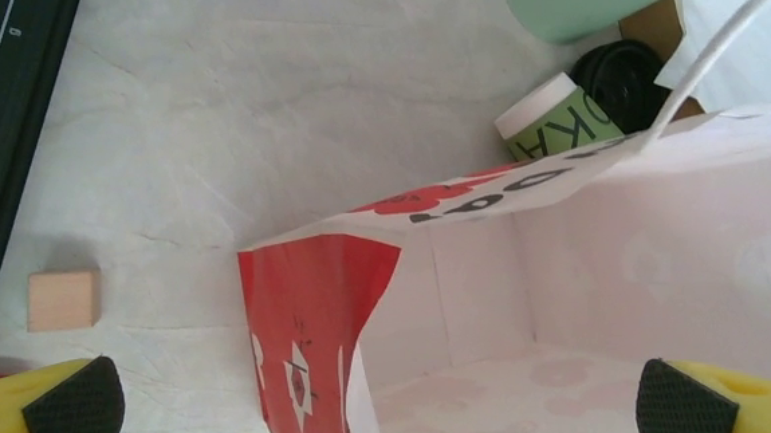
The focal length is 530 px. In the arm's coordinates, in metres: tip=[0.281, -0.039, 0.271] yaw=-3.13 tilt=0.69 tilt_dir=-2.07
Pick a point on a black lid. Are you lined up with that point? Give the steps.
Black lid: pixel (620, 79)
Where the gripper would land, going straight down: (224, 299)
Offset right in the image: about 0.305 m
Offset up in the image: about 0.168 m
Image right, in the arm's axes = (cos(yaw), sin(yaw)) = (cos(-3.13), sin(-3.13)) = (-1.000, -0.012)
Image up, in the arm's axes = (-sin(yaw), cos(yaw)) = (0.012, -1.000)
Move = offset right * image right + offset up * image up = 0.305 * (-1.000, -0.012) + 0.168 * (0.012, -1.000) = (-0.303, -0.172) m
Target = tip + move = (0.281, -0.039) + (-0.303, -0.172) = (-0.022, -0.211) m
Length of the move = sqrt((-0.303)^2 + (-0.172)^2) = 0.348 m
Lined up (within 0.02 m)? 0.348 >= 0.02, so no
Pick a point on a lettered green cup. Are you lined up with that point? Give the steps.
Lettered green cup: pixel (558, 124)
Where the gripper would land, going straight down: (224, 299)
Offset right in the image: about 0.205 m
Offset up in the image: about 0.113 m
Image right, in the arm's axes = (cos(yaw), sin(yaw)) = (cos(-3.13), sin(-3.13)) = (-1.000, -0.012)
Image up, in the arm's axes = (-sin(yaw), cos(yaw)) = (0.012, -1.000)
Move = offset right * image right + offset up * image up = 0.205 * (-1.000, -0.012) + 0.113 * (0.012, -1.000) = (-0.204, -0.115) m
Target = tip + move = (0.281, -0.039) + (-0.204, -0.115) = (0.077, -0.154) m
Length of the move = sqrt((-0.204)^2 + (-0.115)^2) = 0.234 m
Lined up (within 0.02 m)? 0.234 >= 0.02, so no
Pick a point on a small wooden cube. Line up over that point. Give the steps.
Small wooden cube: pixel (62, 299)
Where the gripper would land, going straight down: (224, 299)
Offset right in the image: about -0.085 m
Offset up in the image: about 0.003 m
Image right, in the arm's axes = (cos(yaw), sin(yaw)) = (cos(-3.13), sin(-3.13)) = (-1.000, -0.012)
Image up, in the arm's axes = (-sin(yaw), cos(yaw)) = (0.012, -1.000)
Move = offset right * image right + offset up * image up = -0.085 * (-1.000, -0.012) + 0.003 * (0.012, -1.000) = (0.085, -0.002) m
Target = tip + move = (0.281, -0.039) + (0.085, -0.002) = (0.366, -0.041) m
Length of the move = sqrt(0.085^2 + (-0.002)^2) = 0.085 m
Lined up to begin with (within 0.02 m)? 0.085 >= 0.02, so no
